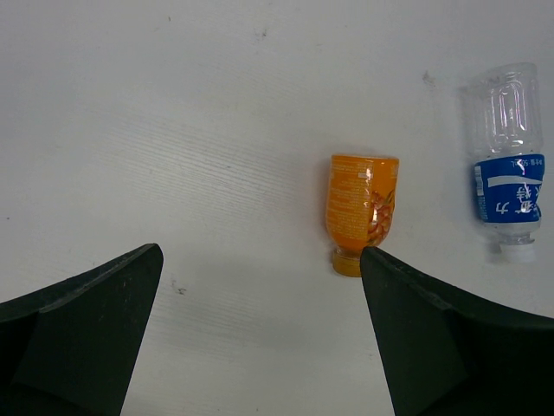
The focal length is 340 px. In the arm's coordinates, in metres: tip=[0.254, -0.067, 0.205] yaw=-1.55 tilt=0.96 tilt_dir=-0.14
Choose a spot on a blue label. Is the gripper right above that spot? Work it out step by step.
Blue label: pixel (509, 186)
Where the gripper would land: (226, 240)
Error right in the image ≈ 0.278 m
Error up in the image ≈ 0.055 m
Image right, in the arm's axes = (cos(yaw), sin(yaw)) = (cos(-1.55), sin(-1.55)) = (0.021, -1.000)
Image up, in the arm's axes = (-sin(yaw), cos(yaw)) = (1.000, 0.021)
Move = error right · image right + error up · image up = 0.278 · (0.021, -1.000) + 0.055 · (1.000, 0.021) = (0.061, -0.277) m
New position = tip + move = (0.254, -0.067) + (0.061, -0.277) = (0.315, -0.344) m
Length of the move = √(0.061² + (-0.277)²) = 0.284 m
Lined up (within 0.02 m)? 0.284 ≥ 0.02, so no
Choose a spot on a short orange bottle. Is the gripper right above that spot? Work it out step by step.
Short orange bottle: pixel (362, 204)
Where the gripper would land: (226, 240)
Error right in the image ≈ 0.112 m
Error up in the image ≈ 0.034 m
Image right, in the arm's axes = (cos(yaw), sin(yaw)) = (cos(-1.55), sin(-1.55)) = (0.021, -1.000)
Image up, in the arm's axes = (-sin(yaw), cos(yaw)) = (1.000, 0.021)
Move = error right · image right + error up · image up = 0.112 · (0.021, -1.000) + 0.034 · (1.000, 0.021) = (0.036, -0.111) m
New position = tip + move = (0.254, -0.067) + (0.036, -0.111) = (0.290, -0.178) m
Length of the move = √(0.036² + (-0.111)²) = 0.117 m
Lined up (within 0.02 m)? 0.117 ≥ 0.02, so no
